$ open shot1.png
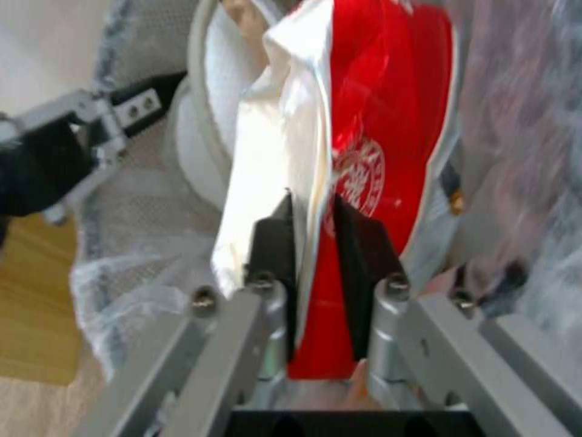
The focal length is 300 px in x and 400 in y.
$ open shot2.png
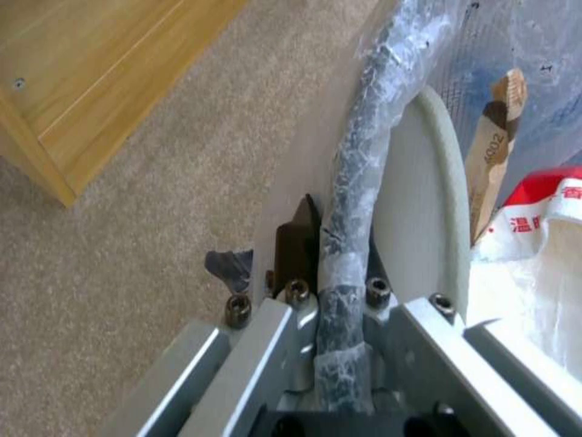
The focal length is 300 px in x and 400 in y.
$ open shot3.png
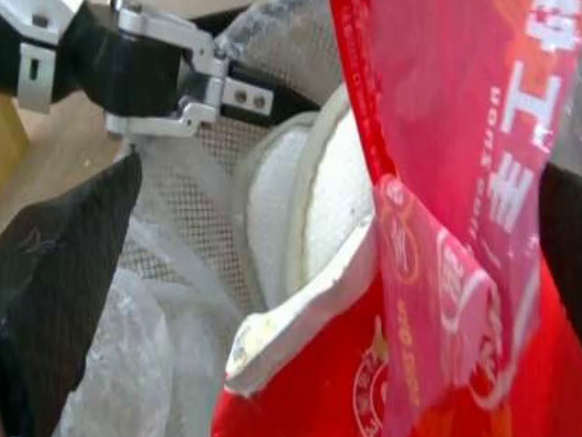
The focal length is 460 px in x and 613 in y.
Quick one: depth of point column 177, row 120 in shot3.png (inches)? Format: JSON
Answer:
{"value_in": 8.7}
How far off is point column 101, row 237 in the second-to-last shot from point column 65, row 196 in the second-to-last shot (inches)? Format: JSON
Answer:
{"value_in": 2.5}
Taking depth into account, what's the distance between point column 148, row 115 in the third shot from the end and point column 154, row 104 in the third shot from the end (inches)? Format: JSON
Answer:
{"value_in": 0.3}
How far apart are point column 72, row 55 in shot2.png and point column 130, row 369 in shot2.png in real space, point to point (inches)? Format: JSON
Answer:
{"value_in": 12.1}
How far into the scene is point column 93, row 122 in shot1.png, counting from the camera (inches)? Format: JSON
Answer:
{"value_in": 6.6}
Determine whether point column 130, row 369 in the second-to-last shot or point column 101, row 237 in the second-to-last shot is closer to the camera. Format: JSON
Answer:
{"value": "point column 130, row 369 in the second-to-last shot"}
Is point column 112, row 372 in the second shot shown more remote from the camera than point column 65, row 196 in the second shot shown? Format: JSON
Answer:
{"value": false}
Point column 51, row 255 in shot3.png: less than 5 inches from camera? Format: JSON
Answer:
{"value": true}
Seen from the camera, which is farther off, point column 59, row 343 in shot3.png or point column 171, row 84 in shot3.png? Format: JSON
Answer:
{"value": "point column 171, row 84 in shot3.png"}
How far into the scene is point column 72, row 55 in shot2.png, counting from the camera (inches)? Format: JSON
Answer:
{"value_in": 15.1}
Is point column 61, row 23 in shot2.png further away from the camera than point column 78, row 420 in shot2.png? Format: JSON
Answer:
{"value": true}
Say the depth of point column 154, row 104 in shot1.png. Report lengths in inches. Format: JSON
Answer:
{"value_in": 7.5}
